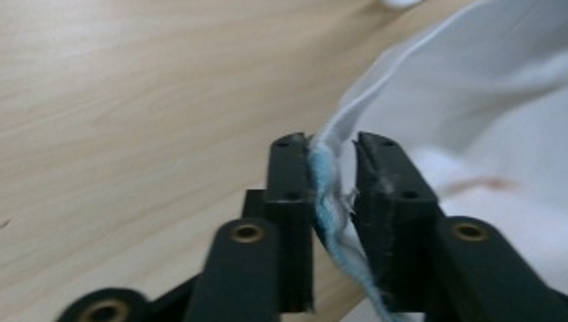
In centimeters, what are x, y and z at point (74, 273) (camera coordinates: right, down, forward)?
(-8.4, 4.5, 17.1)

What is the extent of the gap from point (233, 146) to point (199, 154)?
0.018 metres

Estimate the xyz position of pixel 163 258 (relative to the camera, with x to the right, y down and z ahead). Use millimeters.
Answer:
(-51, 41, 179)

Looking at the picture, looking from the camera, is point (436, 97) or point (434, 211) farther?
point (436, 97)

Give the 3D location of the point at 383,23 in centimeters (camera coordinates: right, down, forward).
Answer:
(7.1, -9.8, 28.5)

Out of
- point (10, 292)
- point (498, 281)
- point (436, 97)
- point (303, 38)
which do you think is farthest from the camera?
point (303, 38)

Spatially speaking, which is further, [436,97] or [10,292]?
[436,97]

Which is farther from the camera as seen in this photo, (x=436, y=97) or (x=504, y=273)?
(x=436, y=97)

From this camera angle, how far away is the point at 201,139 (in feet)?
0.697

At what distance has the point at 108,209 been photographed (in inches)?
7.33

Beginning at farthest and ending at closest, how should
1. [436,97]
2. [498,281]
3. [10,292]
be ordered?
1. [436,97]
2. [10,292]
3. [498,281]

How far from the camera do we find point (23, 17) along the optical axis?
23.9cm

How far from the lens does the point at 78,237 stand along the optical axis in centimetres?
17.8

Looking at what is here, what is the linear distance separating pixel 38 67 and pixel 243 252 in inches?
8.22

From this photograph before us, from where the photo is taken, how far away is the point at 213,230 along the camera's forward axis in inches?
7.41

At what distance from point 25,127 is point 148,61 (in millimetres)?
71

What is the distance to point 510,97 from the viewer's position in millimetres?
214

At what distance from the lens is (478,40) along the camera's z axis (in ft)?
0.683

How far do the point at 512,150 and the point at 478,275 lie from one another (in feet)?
0.531

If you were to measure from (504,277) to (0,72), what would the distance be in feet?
0.810

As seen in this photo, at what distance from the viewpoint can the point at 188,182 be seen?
0.652 ft

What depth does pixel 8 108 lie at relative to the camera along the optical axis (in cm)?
20.6

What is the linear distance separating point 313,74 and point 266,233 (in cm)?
19.0
